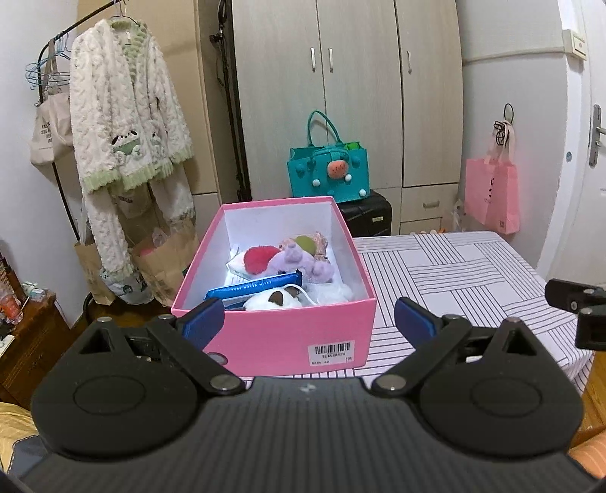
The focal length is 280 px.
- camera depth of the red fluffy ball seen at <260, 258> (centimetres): 43
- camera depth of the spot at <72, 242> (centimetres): 109
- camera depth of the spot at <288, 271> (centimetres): 39
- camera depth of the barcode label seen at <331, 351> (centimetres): 28
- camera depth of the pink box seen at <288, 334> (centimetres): 26
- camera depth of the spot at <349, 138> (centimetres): 116
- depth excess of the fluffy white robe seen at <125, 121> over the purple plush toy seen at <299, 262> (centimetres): 36
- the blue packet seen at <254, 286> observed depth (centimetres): 35
